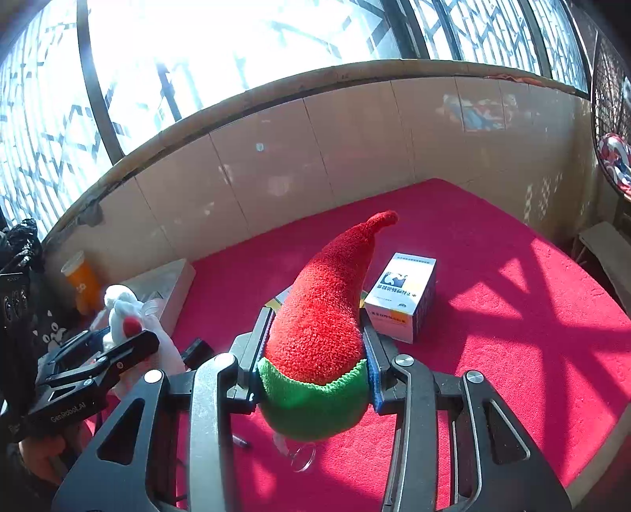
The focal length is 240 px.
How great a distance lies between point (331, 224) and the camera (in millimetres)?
467

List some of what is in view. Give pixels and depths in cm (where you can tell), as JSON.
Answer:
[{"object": "green cap", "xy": [315, 410], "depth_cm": 6.9}, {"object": "rabbit", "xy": [122, 315], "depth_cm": 14.4}, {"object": "orange bottle", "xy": [81, 280]}]

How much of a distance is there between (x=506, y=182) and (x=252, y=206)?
76.8 cm

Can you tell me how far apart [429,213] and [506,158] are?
471 millimetres

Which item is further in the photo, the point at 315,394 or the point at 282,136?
the point at 282,136

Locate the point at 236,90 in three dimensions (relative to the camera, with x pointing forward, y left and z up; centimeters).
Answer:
(52.9, 20.6, 45.5)

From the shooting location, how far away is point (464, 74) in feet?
1.378

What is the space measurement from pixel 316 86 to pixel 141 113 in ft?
1.506

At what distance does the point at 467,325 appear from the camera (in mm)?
209

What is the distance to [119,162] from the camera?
0.405 meters

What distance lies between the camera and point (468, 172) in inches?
20.95

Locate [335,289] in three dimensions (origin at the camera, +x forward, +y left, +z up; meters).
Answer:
(0.104, -0.010, -0.014)

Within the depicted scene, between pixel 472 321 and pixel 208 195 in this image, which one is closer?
pixel 472 321

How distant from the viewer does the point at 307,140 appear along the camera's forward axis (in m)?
0.445

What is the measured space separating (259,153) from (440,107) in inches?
17.05

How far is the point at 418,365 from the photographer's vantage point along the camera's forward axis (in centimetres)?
7.3

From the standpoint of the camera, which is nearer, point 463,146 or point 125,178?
point 125,178

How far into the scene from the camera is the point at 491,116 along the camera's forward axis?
45.4cm
